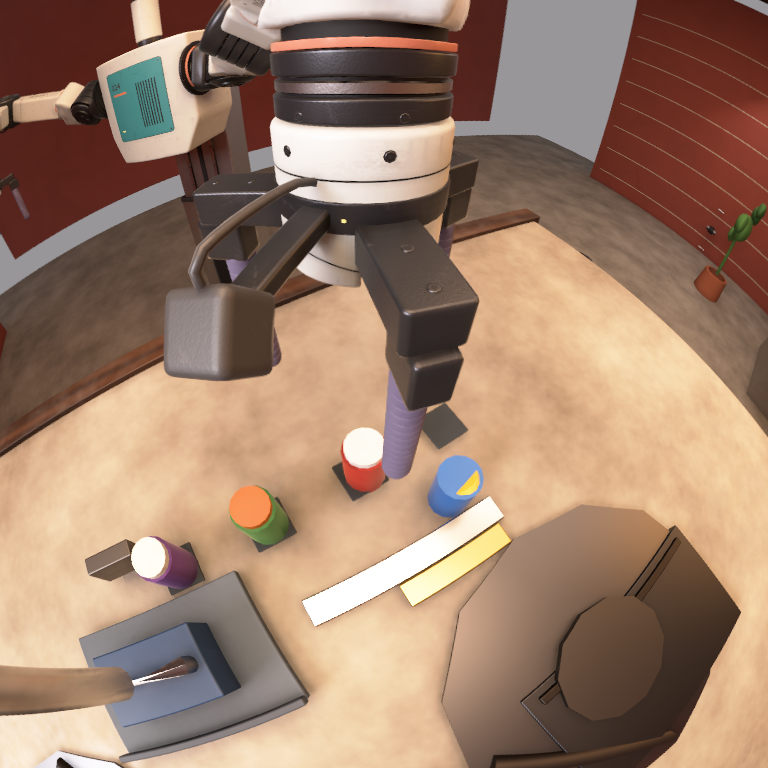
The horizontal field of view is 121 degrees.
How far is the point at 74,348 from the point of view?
1696 millimetres

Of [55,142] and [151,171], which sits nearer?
[55,142]

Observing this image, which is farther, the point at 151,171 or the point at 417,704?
the point at 151,171

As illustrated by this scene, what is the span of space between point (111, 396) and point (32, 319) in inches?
111.40

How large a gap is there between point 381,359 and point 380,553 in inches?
9.57

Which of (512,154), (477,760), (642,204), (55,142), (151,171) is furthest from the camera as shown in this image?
(512,154)

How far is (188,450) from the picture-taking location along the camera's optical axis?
0.381 m

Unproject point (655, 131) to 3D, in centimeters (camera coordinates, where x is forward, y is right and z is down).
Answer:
(258.9, 309.9, -288.2)

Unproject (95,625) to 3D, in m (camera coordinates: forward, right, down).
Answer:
(0.243, -0.315, 0.264)

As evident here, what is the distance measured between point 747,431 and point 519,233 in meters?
0.612

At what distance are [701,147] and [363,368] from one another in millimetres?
4625

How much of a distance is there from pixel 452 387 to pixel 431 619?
0.282 metres

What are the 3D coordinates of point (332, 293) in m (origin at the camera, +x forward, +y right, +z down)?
(0.544, -0.079, -0.140)

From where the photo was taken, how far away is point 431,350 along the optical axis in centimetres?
10.2

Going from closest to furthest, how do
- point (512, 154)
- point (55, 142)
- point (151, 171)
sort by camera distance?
point (55, 142), point (151, 171), point (512, 154)

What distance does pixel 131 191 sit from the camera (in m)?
3.038

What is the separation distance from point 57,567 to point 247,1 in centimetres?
59.2

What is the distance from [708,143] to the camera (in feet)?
6.955

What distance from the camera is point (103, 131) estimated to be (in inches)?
91.57

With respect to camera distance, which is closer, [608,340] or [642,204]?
[608,340]

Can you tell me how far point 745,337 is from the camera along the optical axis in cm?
205.5

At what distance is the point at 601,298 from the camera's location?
0.579 metres

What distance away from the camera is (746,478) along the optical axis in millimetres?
362
